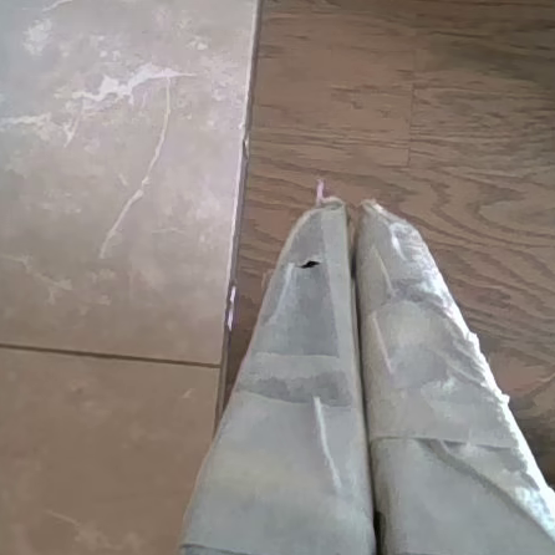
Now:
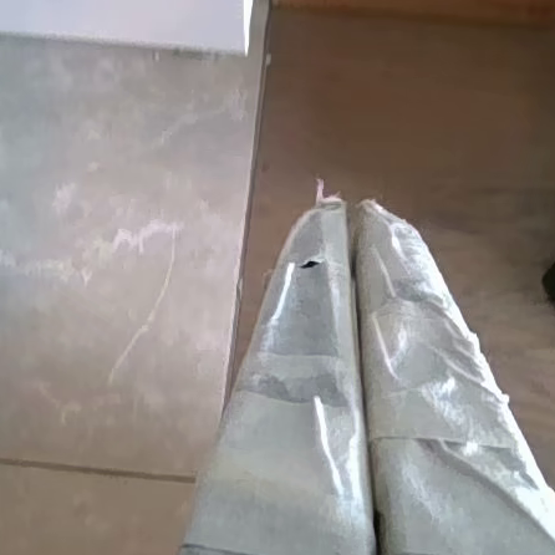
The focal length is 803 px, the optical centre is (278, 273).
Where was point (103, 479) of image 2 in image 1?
[100, 364]
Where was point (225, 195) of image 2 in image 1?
[228, 32]
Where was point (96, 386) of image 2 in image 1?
[87, 261]
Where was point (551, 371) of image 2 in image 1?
out of view
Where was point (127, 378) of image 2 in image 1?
[121, 252]
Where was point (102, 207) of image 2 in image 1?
[84, 48]
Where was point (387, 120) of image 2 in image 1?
out of view
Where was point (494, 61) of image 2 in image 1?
out of view
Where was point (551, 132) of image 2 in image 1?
out of view
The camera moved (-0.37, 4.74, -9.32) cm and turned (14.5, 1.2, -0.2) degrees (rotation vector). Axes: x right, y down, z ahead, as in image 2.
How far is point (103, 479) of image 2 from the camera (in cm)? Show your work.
Match in image 1: (100, 364)
Lens distortion: small
Corrected for the turn = (100, 364) rotated by (-14.5, -1.2, 0.2) degrees = (69, 581)
Disparity in y = 581 - 479 = 102 px
Pixels from centre = 581 - 273 = 308 px
Depth = (focal length * move down - pixels from centre * move ahead) / disparity = (803 * 4.74 - 308 * (-9.32)) / 102 = (3806.22 - (-2870.56)) / 102 = 6676.78 / 102 = 65.5 cm
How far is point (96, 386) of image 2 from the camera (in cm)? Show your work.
Match in image 1: (87, 261)
Lens distortion: small
Corrected for the turn = (87, 261) rotated by (-14.5, -1.2, 0.2) degrees = (63, 468)
Disparity in y = 468 - 386 = 82 px
Pixels from centre = 468 - 273 = 195 px
Depth = (focal length * move down - pixels from centre * move ahead) / disparity = (803 * 4.74 - 195 * (-9.32)) / 82 = (3806.22 - (-1817.4)) / 82 = 5623.62 / 82 = 68.6 cm
